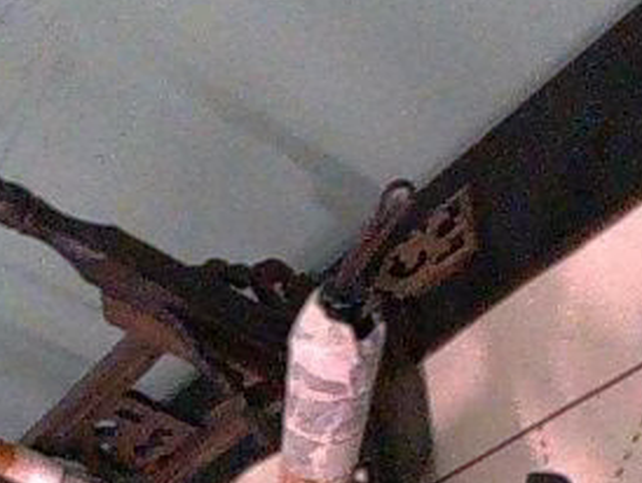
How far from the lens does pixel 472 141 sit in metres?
0.405

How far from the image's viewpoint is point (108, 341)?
502 mm

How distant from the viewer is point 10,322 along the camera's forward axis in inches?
19.34

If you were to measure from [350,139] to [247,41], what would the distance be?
0.217ft

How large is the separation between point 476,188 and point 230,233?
12.6 centimetres

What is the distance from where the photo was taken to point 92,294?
47.6cm

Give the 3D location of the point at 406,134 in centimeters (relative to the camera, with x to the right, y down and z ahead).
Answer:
(3.7, -4.7, 40.1)

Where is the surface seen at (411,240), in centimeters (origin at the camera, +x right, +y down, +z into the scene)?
(3.8, -0.1, 39.2)

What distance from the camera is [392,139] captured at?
0.403 m

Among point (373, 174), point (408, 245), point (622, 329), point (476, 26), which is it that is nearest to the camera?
point (622, 329)

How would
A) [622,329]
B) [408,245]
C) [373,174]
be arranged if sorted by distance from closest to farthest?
[622,329], [408,245], [373,174]

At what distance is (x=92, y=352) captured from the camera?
1.673 feet

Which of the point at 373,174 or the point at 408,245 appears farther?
the point at 373,174

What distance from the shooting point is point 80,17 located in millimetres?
358

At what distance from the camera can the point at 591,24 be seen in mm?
363

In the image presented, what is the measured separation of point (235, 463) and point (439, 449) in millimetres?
132

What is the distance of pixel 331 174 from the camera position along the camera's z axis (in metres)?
0.418

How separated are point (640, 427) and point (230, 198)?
0.225 meters

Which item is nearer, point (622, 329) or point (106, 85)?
point (622, 329)

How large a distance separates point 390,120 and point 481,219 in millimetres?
62

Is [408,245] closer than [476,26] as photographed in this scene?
No

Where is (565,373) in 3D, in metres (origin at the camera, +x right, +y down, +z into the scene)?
(0.075, 0.041, 0.288)

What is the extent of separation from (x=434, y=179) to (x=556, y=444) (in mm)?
157
